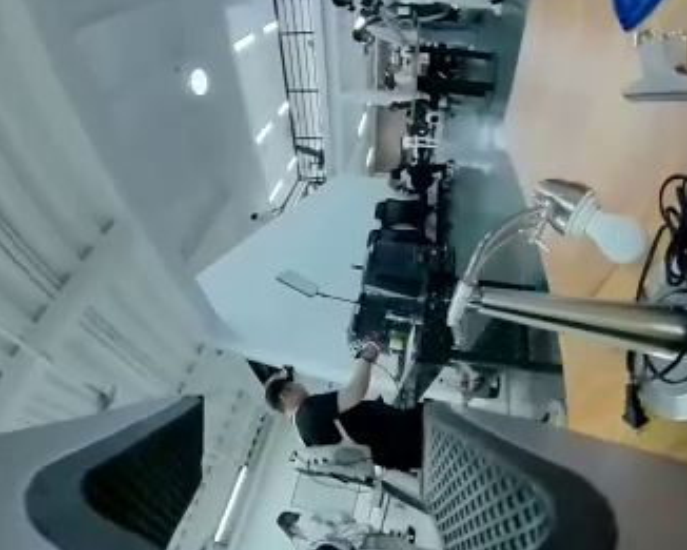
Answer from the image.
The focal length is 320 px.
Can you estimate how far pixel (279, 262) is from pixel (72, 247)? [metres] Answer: Around 2.7m, point to point.
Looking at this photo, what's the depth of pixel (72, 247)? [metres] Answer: Around 1.6m.
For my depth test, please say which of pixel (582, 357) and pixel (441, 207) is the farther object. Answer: Pixel (441, 207) is the more distant one.
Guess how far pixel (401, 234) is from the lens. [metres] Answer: About 4.5m.
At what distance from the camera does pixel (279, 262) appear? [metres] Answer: The depth is 4.2m.
